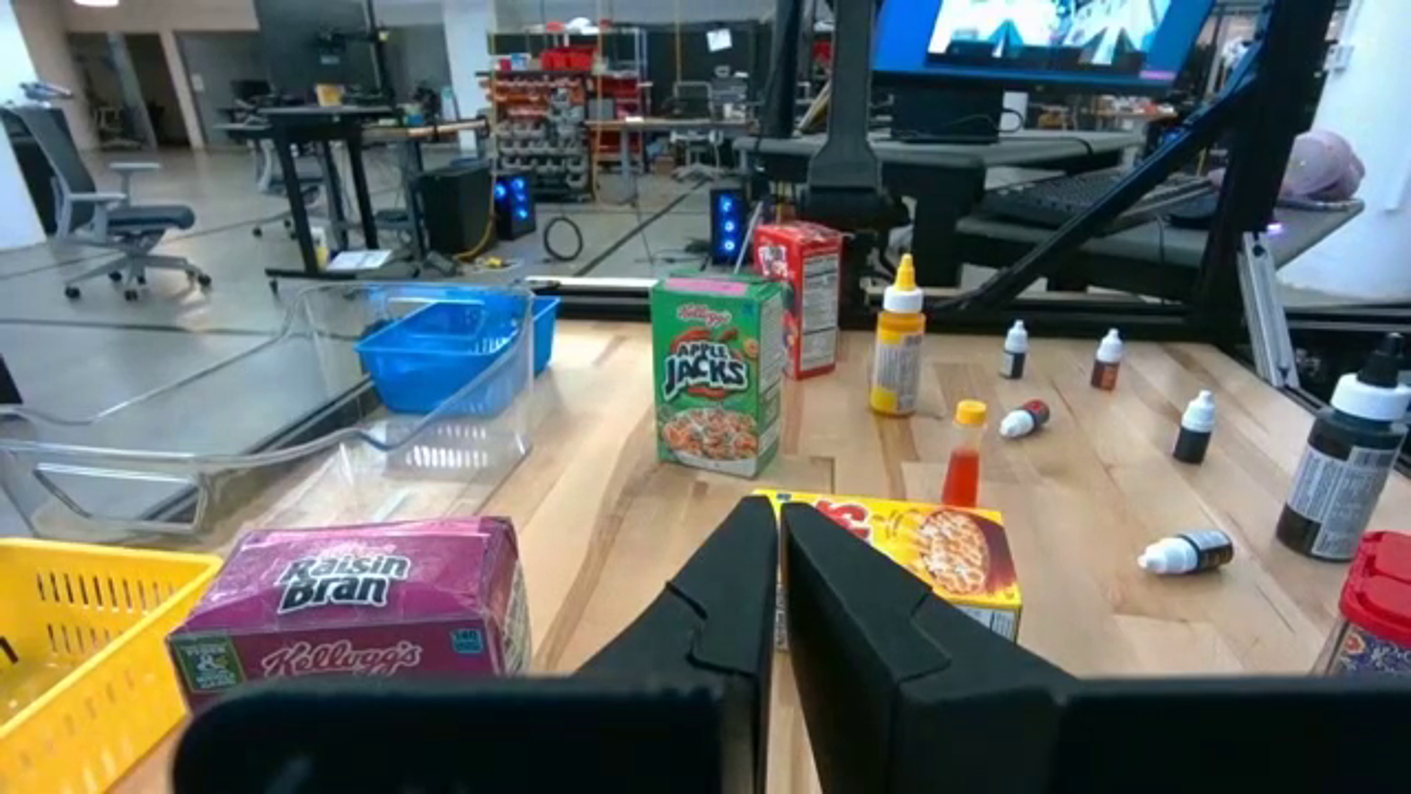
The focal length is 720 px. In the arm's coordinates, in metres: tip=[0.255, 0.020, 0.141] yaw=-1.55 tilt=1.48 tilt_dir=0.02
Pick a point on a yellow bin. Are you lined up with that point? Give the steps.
Yellow bin: pixel (95, 598)
Where the gripper would land, going straight down: below the image
Offset right in the image ≈ -0.300 m
Offset up in the image ≈ 0.168 m
Image right, in the arm's axes = (cos(yaw), sin(yaw)) = (cos(-1.55), sin(-1.55)) = (0.021, -1.000)
Image up, in the arm's axes = (-sin(yaw), cos(yaw)) = (1.000, 0.021)
Move = offset right · image right + offset up · image up = -0.300 · (0.021, -1.000) + 0.168 · (1.000, 0.021) = (0.162, 0.304) m
Goal = tip + move = (0.255, 0.020) + (0.162, 0.304) = (0.417, 0.324) m
Length of the move = √(0.162² + 0.304²) = 0.344 m
Lined up (within 0.02 m)? 0.344 ≥ 0.02, so no
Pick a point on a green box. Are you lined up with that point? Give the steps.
Green box: pixel (717, 316)
Where the gripper would land, going straight down: below the image
Offset right in the image ≈ -0.007 m
Offset up in the image ≈ 0.343 m
Image right, in the arm's axes = (cos(yaw), sin(yaw)) = (cos(-1.55), sin(-1.55)) = (0.021, -1.000)
Image up, in the arm's axes = (-sin(yaw), cos(yaw)) = (1.000, 0.021)
Move = offset right · image right + offset up · image up = -0.007 · (0.021, -1.000) + 0.343 · (1.000, 0.021) = (0.343, 0.014) m
Goal = tip + move = (0.255, 0.020) + (0.343, 0.014) = (0.598, 0.034) m
Length of the move = √(0.343² + 0.014²) = 0.343 m
Lined up (within 0.02 m)? 0.343 ≥ 0.02, so no
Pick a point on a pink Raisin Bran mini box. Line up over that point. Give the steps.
Pink Raisin Bran mini box: pixel (380, 598)
Where the gripper would land, going straight down: below the image
Offset right in the image ≈ -0.093 m
Offset up in the image ≈ 0.049 m
Image right, in the arm's axes = (cos(yaw), sin(yaw)) = (cos(-1.55), sin(-1.55)) = (0.021, -1.000)
Image up, in the arm's axes = (-sin(yaw), cos(yaw)) = (1.000, 0.021)
Move = offset right · image right + offset up · image up = -0.093 · (0.021, -1.000) + 0.049 · (1.000, 0.021) = (0.047, 0.094) m
Goal = tip + move = (0.255, 0.020) + (0.047, 0.094) = (0.302, 0.114) m
Length of the move = √(0.047² + 0.094²) = 0.105 m
Lined up before moving (within 0.02 m)? 0.105 ≥ 0.02, so no
